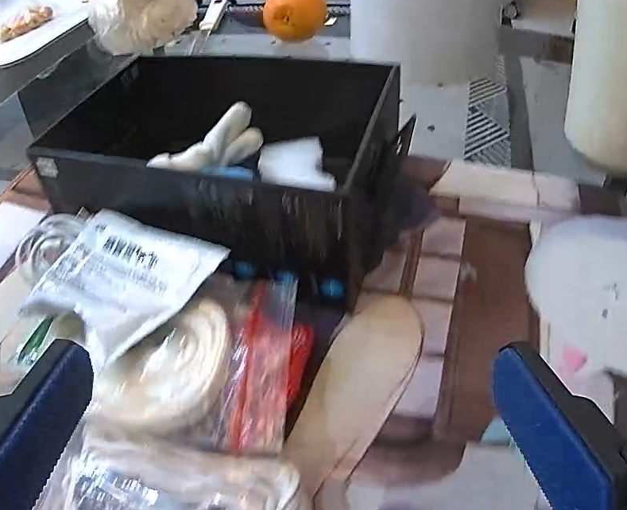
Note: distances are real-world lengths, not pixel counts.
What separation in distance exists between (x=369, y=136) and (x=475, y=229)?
97 mm

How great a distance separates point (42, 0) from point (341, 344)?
1.276 metres

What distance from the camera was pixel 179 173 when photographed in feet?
0.653

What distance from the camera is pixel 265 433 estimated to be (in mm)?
151

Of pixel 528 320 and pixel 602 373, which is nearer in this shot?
pixel 602 373

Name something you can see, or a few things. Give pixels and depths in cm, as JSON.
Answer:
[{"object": "white sachet", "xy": [127, 272], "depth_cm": 19.9}, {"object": "white plush toy", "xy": [217, 142], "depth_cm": 27.5}, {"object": "red packet", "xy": [269, 359], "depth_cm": 17.3}, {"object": "black box", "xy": [205, 208], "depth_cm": 21.1}]

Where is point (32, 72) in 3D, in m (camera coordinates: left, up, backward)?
(0.599, 0.377, -0.860)

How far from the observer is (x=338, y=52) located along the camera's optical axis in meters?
0.454

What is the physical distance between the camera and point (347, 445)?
0.185 meters

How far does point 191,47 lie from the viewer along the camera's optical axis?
49.0 centimetres

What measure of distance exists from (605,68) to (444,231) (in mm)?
146

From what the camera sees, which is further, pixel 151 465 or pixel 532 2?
pixel 532 2

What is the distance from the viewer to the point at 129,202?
0.224 metres

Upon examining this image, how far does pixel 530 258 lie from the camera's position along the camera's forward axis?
0.804 ft

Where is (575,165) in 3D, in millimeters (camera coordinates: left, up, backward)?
(-183, 58, -301)

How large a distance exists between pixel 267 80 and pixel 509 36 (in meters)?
0.338

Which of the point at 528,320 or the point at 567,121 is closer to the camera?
the point at 528,320

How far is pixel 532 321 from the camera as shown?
21.8 centimetres
